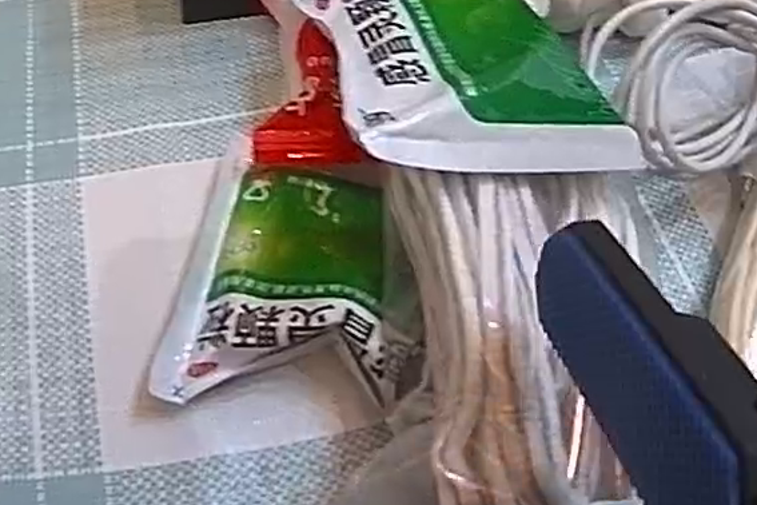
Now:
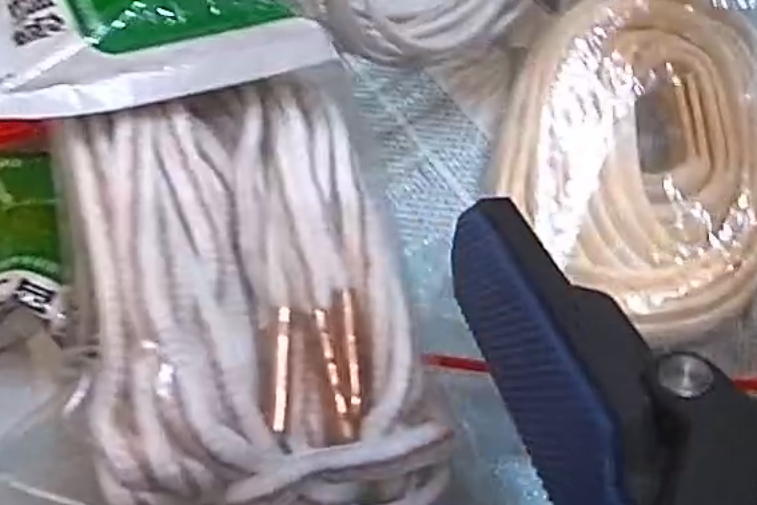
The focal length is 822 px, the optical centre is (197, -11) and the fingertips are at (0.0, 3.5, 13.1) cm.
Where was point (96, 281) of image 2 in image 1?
[463, 331]
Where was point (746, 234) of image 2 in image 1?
out of view
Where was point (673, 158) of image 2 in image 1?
out of view
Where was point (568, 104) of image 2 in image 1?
out of view
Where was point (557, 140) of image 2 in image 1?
out of view
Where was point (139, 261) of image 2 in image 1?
[497, 318]
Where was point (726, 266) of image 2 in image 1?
out of view
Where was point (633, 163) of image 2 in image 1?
out of view
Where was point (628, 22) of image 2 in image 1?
out of view
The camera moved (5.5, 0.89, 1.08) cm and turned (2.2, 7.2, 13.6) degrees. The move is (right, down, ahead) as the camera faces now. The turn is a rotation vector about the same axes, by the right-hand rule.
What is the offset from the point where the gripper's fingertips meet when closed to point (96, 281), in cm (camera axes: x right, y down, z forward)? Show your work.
In image 1: (463, 331)
Lens distortion: too large to triangulate
Depth ~ 11.4 cm
Right of the camera ~ -1.5 cm
Down from the camera ~ 4.3 cm
From the fingertips = (right, down, depth) - fingertips = (-1.5, 4.3, 11.4) - (0.0, 3.5, 13.1) = (-1.5, 0.8, -1.7) cm
Between the fingers? yes
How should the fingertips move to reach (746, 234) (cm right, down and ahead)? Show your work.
In image 1: out of view, so can't triangulate
Depth ~ 11.6 cm
Right of the camera ~ 9.6 cm
Down from the camera ~ 4.3 cm
From the fingertips = (right, down, depth) - fingertips = (9.6, 4.3, 11.6) - (0.0, 3.5, 13.1) = (9.6, 0.8, -1.5) cm
Between the fingers? no
